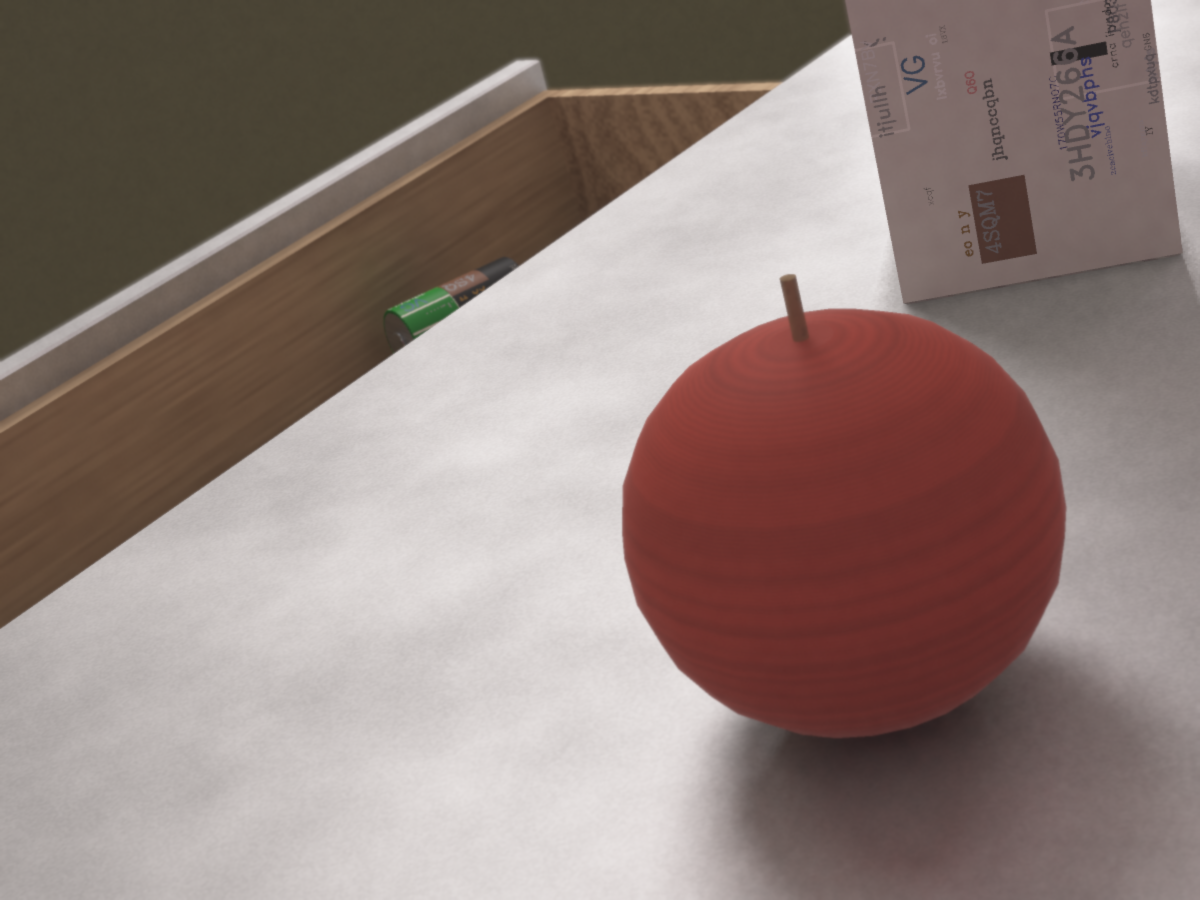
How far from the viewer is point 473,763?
0.34m

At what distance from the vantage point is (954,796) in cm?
30.0

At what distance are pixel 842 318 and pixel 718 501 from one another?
0.129ft

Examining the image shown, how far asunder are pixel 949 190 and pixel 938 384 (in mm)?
170

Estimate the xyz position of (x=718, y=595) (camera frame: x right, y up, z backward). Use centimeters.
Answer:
(1.7, -2.1, -29.1)

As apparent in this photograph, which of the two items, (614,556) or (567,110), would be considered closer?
(614,556)

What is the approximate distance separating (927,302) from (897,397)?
0.592 ft

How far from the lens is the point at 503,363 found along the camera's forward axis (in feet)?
1.62

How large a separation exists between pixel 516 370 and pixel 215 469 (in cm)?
22.1

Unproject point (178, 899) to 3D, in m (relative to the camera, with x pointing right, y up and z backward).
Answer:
(-0.068, -0.073, -0.325)

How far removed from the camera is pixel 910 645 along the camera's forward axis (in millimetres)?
287

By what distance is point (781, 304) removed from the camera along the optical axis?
485 mm

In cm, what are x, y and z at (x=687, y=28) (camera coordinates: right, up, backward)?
(15.5, 74.6, -354.0)

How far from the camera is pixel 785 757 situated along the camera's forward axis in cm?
31.9

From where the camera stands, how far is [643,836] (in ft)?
1.02

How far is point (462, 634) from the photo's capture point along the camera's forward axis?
37.9 cm

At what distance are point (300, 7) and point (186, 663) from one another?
10.258 ft

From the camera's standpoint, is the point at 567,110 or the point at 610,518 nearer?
the point at 610,518

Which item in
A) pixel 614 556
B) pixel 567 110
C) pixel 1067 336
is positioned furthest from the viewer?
pixel 567 110

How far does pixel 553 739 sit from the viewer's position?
0.34 metres

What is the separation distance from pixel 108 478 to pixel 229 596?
0.24 metres

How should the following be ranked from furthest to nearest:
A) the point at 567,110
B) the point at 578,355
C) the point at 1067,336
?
the point at 567,110, the point at 578,355, the point at 1067,336

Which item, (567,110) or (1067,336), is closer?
(1067,336)
